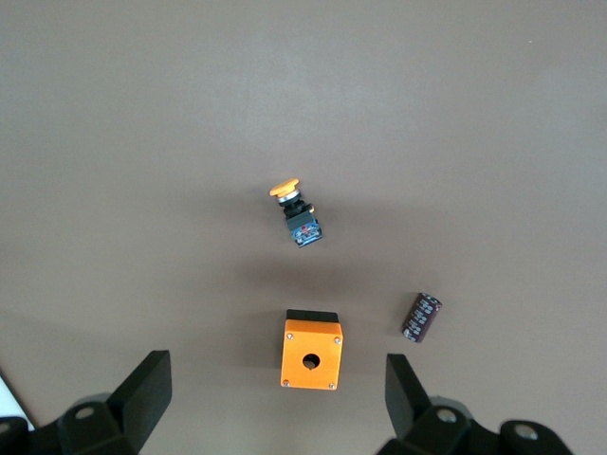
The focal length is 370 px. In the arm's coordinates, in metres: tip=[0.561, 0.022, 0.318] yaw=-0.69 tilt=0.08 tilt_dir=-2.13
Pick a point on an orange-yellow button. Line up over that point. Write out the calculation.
Orange-yellow button: at (296, 215)
Where the gripper would land: (292, 231)
Offset right in the picture ≈ 0.005 m
Offset up in the picture ≈ 0.019 m
Picture right, in the arm's axes = (cos(yaw), sin(yaw)) = (cos(-0.69), sin(-0.69)) = (0.771, -0.637)
Picture up, in the arm's axes = (-sin(yaw), cos(yaw)) = (0.637, 0.771)
Move = offset right × picture right + offset up × picture up = 0.005 × (0.771, -0.637) + 0.019 × (0.637, 0.771) = (0.016, 0.011) m
Goal = tip + move = (0.561, 0.022) + (0.016, 0.011) = (0.577, 0.033) m
Distance to move = √(0.016² + 0.011²) = 0.019 m
Lined up already (within 0.02 m)? 0.019 < 0.02, so yes
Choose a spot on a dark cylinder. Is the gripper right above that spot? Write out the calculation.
Dark cylinder: at (420, 316)
Where the gripper would land: (292, 231)
Offset right in the picture ≈ 0.168 m
Offset up in the picture ≈ -0.118 m
Picture right, in the arm's axes = (cos(yaw), sin(yaw)) = (cos(-0.69), sin(-0.69)) = (0.771, -0.637)
Picture up, in the arm's axes = (-sin(yaw), cos(yaw)) = (0.637, 0.771)
Move = offset right × picture right + offset up × picture up = 0.168 × (0.771, -0.637) + (-0.118) × (0.637, 0.771) = (0.054, -0.198) m
Goal = tip + move = (0.561, 0.022) + (0.054, -0.198) = (0.615, -0.176) m
Distance to move = √(0.054² + (-0.198)²) = 0.205 m
Lined up (within 0.02 m)? 0.205 ≥ 0.02, so no
